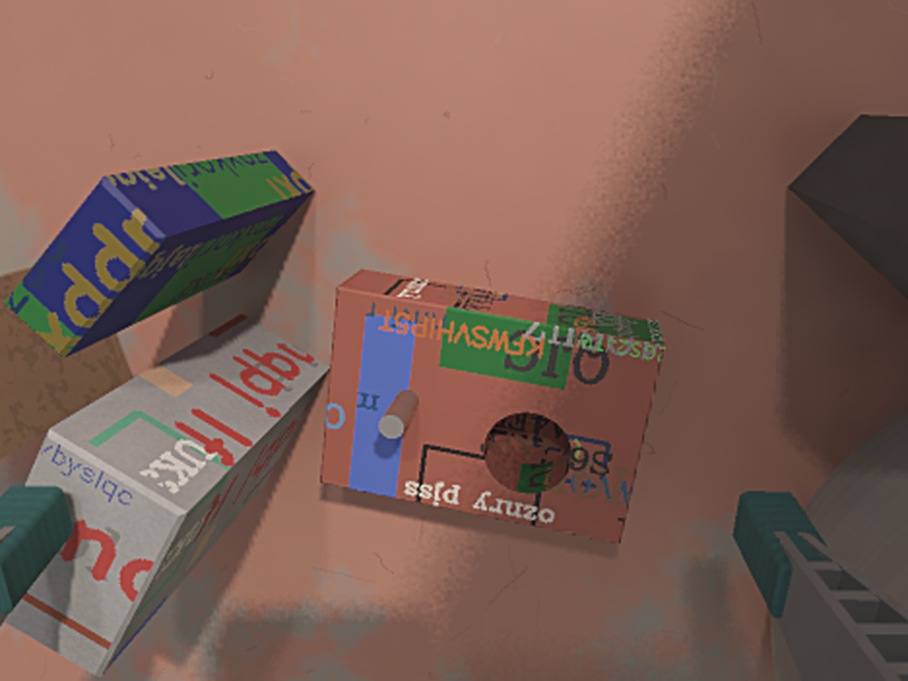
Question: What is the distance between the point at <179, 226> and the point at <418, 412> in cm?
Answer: 6.5 cm

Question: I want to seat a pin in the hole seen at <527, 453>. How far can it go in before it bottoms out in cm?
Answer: 1.4 cm

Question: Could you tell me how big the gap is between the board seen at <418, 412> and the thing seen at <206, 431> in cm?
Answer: 0.5 cm

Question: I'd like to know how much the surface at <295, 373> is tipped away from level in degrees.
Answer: 90 degrees

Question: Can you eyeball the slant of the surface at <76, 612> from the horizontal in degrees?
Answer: 0 degrees

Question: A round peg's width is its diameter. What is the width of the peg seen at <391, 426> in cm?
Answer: 0.5 cm

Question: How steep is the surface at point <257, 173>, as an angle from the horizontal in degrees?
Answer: 90 degrees

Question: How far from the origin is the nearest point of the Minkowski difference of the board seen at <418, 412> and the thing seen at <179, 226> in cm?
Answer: 1.9 cm

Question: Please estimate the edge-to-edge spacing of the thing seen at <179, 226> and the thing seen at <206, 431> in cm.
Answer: 1.0 cm

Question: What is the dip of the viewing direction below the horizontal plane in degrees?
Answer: 69 degrees

